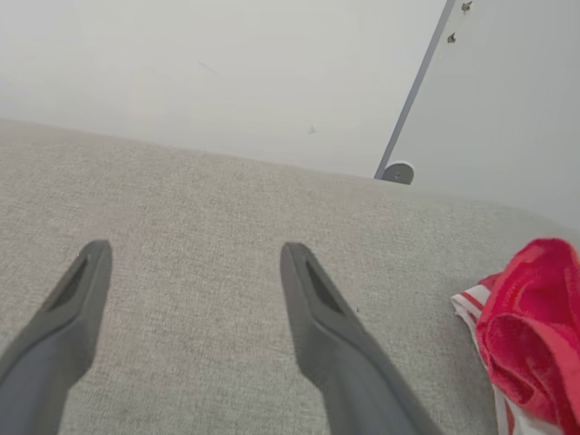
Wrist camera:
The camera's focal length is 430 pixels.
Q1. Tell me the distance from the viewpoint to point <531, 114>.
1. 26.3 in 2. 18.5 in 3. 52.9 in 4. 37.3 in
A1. 1

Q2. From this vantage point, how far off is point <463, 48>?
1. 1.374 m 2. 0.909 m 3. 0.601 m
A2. 3

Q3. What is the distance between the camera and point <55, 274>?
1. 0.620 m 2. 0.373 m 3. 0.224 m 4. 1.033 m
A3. 3

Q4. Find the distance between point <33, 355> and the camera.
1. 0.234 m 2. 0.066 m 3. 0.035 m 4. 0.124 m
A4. 2

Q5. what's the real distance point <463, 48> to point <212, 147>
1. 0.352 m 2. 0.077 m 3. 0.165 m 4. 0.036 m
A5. 1

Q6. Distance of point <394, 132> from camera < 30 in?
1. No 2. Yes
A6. 2

